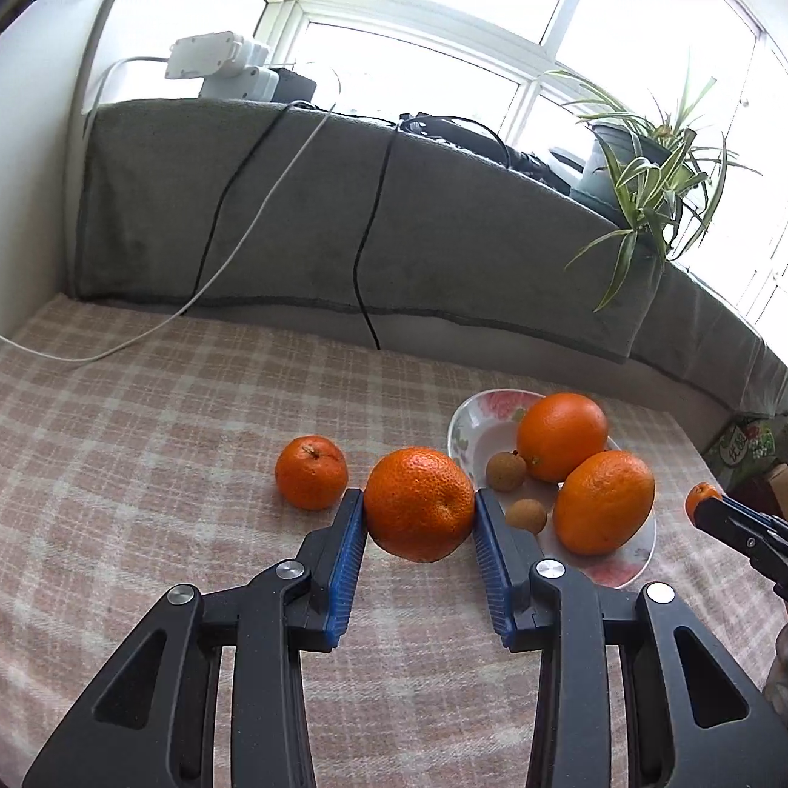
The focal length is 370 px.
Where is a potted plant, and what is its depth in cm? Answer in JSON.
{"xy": [657, 184], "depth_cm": 19.7}
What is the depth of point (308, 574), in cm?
7.5
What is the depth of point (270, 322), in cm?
34.2
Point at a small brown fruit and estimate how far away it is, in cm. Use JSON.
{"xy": [506, 469], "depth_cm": 24.1}
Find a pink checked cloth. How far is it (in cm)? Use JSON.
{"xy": [116, 480], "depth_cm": 15.8}
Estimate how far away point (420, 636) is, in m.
0.161
